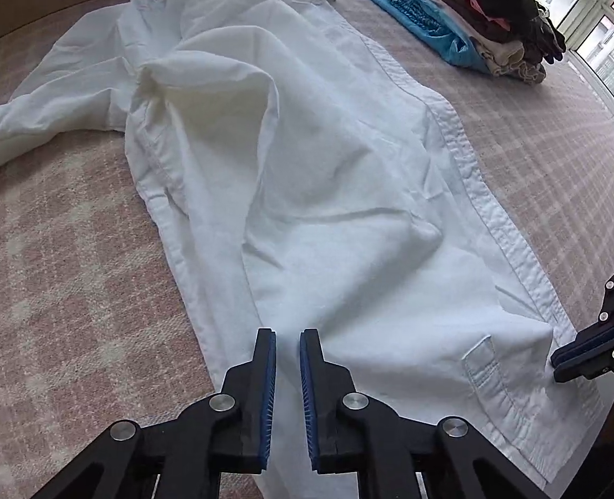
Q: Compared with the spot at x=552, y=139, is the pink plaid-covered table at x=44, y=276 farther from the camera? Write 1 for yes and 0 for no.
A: 0
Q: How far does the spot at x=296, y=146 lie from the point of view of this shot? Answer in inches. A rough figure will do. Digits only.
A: 6
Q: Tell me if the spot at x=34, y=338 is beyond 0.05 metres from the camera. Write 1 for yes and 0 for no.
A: 1
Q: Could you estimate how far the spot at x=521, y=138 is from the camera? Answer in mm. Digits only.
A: 277
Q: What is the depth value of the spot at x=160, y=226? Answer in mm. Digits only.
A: 142
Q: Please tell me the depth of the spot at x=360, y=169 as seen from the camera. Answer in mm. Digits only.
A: 154
